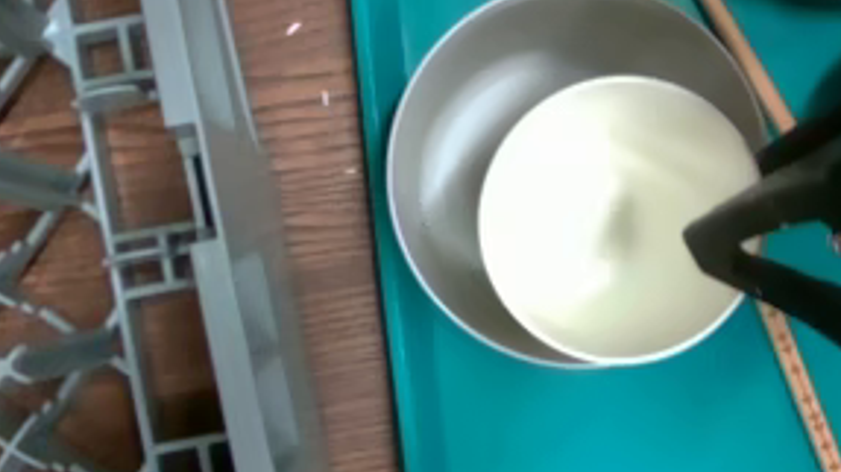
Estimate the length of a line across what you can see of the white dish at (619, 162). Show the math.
Actual size ≈ 7.5 cm
Edges: (593, 362), (634, 78)
Apparent size = sqrt((634 - 593)^2 + (362 - 78)^2) = 287 px
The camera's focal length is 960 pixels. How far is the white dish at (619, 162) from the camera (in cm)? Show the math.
Distance = focal length * actual size / apparent size = 960 * 7.5 / 287 = 25.1 cm
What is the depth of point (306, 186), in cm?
33.7
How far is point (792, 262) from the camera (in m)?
0.333
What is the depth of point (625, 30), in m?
0.302
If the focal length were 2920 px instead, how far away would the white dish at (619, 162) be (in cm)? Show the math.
Distance = focal length * actual size / apparent size = 2920 * 7.5 / 287 = 76.3 cm
